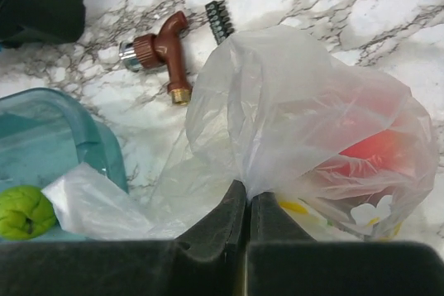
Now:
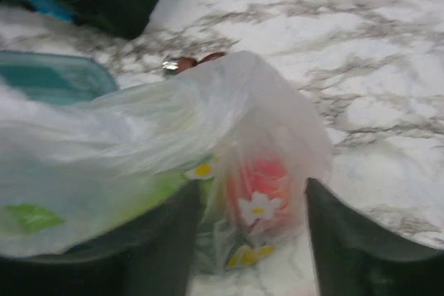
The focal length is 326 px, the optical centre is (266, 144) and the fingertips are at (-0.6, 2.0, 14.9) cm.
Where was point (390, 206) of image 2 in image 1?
[442, 118]
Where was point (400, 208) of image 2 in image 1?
out of view
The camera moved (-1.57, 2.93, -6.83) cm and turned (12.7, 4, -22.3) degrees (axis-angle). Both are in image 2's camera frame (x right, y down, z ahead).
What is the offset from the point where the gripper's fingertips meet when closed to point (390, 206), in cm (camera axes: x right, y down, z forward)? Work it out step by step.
In image 1: (442, 118)
Lens distortion: small
Without the rotation = (442, 118) rotated by (-12.7, -4, 22.3) degrees = (402, 253)
Parallax in y = 253 - 206 = 47 px
Pixels from centre = 253 - 144 = 109 px
Depth = (focal length * move down - pixels from centre * move ahead) / parallax = (326 * 2.93 - 109 * (-6.83)) / 47 = (955.18 - (-744.47)) / 47 = 1699.65 / 47 = 36.2 cm
Right of the camera: about 13.9 cm
Down from the camera: about 7.0 cm
From the fingertips = (right, down, depth) - fingertips = (13.9, 7.0, 36.2) - (-0.6, 2.0, 14.9) = (14.5, 5.0, 21.3) cm
Would closing now pinch that exact spot? no
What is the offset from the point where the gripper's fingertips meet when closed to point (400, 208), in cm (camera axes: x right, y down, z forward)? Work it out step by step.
In image 1: out of view, so can't triangulate
Depth by eye: about 35.7 cm
Right of the camera: about 14.8 cm
Down from the camera: about 7.2 cm
From the fingertips = (right, down, depth) - fingertips = (14.8, 7.2, 35.7) - (-0.6, 2.0, 14.9) = (15.4, 5.2, 20.8) cm
Would closing now pinch that exact spot? no
